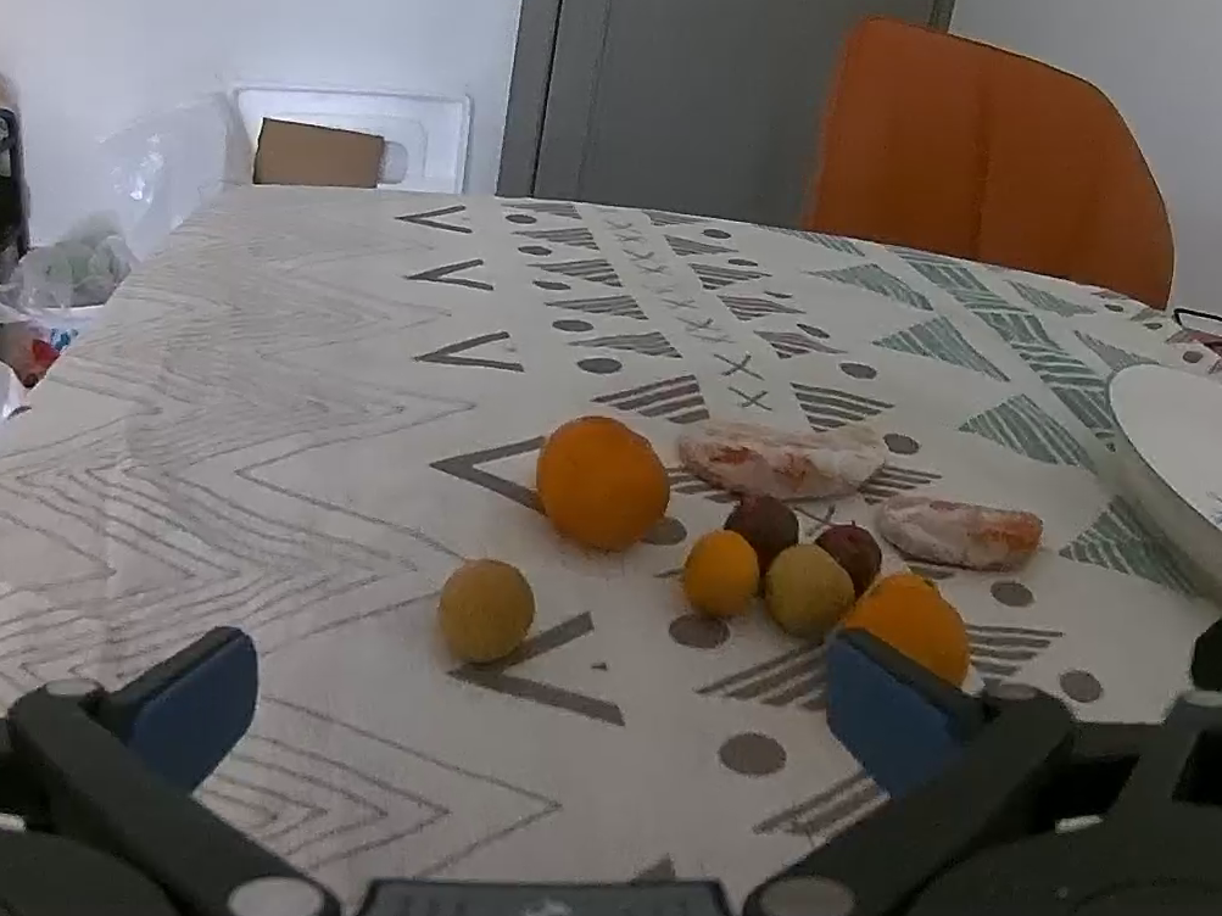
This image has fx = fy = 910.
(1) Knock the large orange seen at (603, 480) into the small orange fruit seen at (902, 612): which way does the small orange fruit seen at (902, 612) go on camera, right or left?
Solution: right
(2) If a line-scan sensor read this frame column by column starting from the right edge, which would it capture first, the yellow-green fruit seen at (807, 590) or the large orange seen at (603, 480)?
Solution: the yellow-green fruit
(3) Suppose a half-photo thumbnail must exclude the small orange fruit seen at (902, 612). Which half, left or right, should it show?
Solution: left
